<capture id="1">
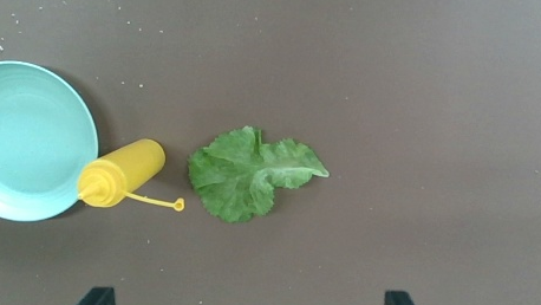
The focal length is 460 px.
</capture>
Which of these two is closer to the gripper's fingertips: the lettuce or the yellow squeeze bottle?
The yellow squeeze bottle

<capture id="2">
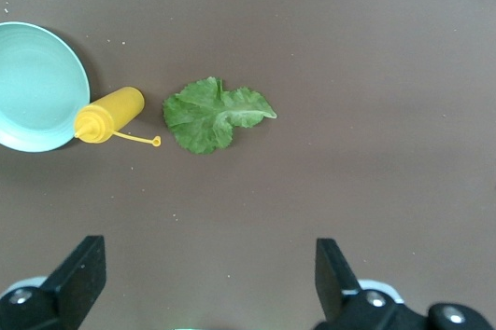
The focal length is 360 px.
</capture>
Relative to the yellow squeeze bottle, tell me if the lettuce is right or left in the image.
Right

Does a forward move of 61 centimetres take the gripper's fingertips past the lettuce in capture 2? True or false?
True

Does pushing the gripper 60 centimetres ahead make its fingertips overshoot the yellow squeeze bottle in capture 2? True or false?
True

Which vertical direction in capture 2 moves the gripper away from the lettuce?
Down

